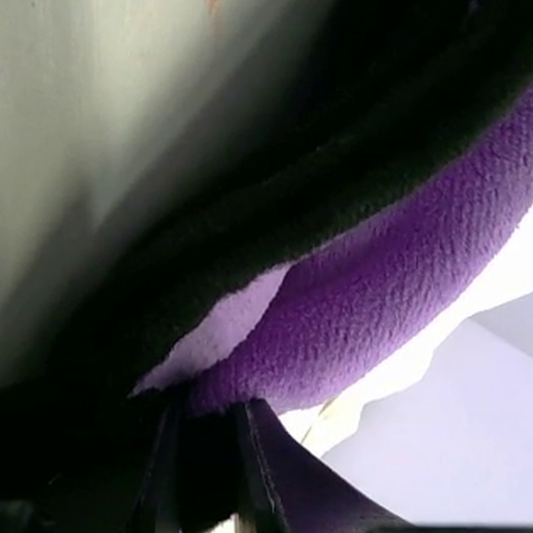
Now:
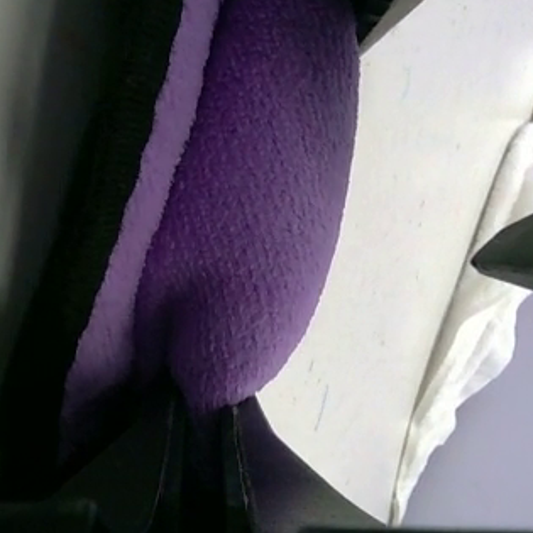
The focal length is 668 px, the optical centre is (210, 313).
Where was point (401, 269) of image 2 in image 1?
hidden
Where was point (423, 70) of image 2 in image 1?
hidden
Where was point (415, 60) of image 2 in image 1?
hidden
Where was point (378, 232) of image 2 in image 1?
hidden
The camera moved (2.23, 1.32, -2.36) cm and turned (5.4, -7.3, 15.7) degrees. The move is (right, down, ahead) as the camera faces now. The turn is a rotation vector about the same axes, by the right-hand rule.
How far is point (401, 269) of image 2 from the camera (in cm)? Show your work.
Match in image 1: hidden, so can't triangulate
Depth ≈ 38.1 cm
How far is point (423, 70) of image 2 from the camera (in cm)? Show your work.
Match in image 1: hidden, so can't triangulate
Depth ≈ 29.7 cm
